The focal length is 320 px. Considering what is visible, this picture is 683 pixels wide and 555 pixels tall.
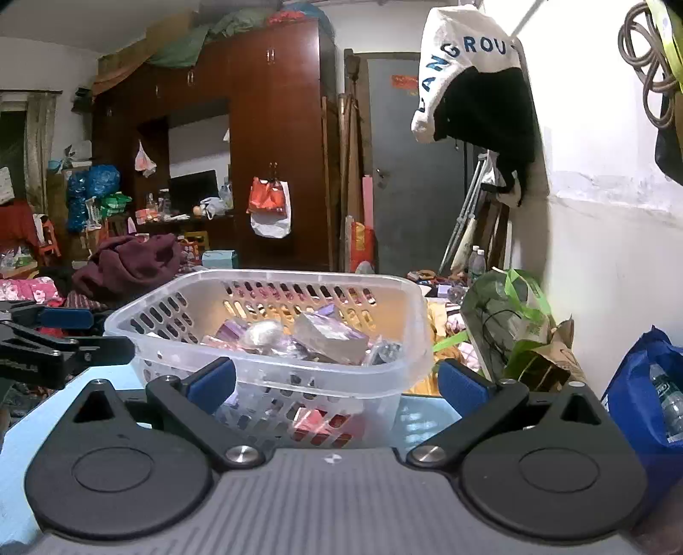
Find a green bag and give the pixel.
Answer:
(512, 325)

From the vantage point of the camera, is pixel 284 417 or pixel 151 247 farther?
pixel 151 247

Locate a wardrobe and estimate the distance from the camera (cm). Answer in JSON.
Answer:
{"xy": [273, 150], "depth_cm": 227.7}

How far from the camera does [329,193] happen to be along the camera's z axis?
93.97 inches

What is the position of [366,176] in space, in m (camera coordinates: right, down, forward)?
(0.232, -0.924, 2.609)

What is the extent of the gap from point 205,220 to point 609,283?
2.829 m

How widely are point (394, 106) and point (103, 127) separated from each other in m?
3.087

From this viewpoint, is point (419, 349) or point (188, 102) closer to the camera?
point (419, 349)

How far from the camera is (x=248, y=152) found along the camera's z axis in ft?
7.604

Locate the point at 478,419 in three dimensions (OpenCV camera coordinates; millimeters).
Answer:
(34, 33, 67)

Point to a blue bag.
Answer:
[645, 397]

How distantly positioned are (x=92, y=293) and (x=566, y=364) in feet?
4.610

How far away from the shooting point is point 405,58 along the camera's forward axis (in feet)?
7.364

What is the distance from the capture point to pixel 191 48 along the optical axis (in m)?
2.034

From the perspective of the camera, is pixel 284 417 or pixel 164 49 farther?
pixel 164 49

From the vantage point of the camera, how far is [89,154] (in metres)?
2.617

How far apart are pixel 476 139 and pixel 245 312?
1034 millimetres

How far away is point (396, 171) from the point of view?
247.4 cm

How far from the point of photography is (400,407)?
33.1cm

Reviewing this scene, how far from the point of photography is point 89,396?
0.215ft
